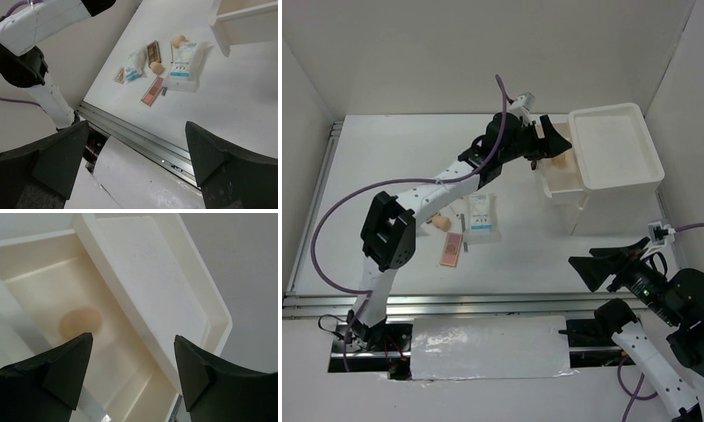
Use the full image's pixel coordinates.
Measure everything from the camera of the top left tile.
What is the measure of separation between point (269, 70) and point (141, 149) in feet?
1.280

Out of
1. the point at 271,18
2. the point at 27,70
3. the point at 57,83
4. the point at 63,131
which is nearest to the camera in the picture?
the point at 63,131

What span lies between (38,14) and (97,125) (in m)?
0.481

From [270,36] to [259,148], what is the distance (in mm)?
213

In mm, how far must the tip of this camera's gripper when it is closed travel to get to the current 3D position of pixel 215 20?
209

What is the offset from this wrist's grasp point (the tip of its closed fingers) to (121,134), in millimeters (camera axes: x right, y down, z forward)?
(-71, 90, 451)

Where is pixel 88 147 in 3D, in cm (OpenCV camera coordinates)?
(-20.6, 16.8, 64.3)

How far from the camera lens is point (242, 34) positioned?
0.260 m

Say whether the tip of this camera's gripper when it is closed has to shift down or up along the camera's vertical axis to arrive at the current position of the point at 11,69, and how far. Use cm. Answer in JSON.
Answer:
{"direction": "up", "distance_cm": 8.9}

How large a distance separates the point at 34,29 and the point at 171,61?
41.8cm

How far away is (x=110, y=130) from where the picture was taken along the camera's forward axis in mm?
643

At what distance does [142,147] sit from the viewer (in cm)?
51.8

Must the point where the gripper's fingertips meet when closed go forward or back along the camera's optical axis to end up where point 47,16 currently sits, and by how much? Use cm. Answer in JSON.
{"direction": "forward", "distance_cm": 15.0}

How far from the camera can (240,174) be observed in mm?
65

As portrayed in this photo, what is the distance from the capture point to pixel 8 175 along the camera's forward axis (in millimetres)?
62

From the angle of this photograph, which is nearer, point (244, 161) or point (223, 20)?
point (244, 161)

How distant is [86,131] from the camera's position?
0.479 ft

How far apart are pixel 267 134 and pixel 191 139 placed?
29.9 cm

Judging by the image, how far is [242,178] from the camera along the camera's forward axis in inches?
2.53

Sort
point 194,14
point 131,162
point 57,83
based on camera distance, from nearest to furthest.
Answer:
point 131,162 < point 194,14 < point 57,83

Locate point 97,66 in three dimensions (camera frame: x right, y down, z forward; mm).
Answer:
(-248, -201, 941)

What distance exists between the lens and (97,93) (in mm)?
816

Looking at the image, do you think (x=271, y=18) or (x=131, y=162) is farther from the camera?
(x=131, y=162)

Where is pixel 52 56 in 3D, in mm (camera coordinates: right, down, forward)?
(-420, -219, 785)

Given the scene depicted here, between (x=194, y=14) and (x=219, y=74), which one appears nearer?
(x=219, y=74)

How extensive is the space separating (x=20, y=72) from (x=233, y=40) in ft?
1.373

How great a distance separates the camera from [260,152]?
0.332 meters
